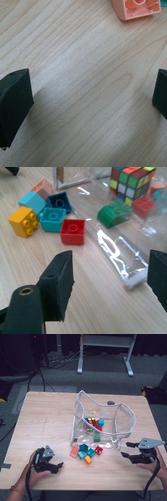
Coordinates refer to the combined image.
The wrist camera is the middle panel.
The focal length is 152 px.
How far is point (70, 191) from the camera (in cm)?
30.2
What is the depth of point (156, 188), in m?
0.272
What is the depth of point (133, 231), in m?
0.242
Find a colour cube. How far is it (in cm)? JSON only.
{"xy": [129, 180], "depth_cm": 24.4}
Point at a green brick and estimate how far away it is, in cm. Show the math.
Position in the image: (113, 214)
Opposite edges: (101, 222), (128, 205)
Apparent size = √((128 − 101)² + (222 − 205)²) = 32 px
Actual size ≈ 5.1 cm
Distance = focal length × actual size ÷ apparent size = 152 × 5.1 ÷ 32 = 24.2 cm
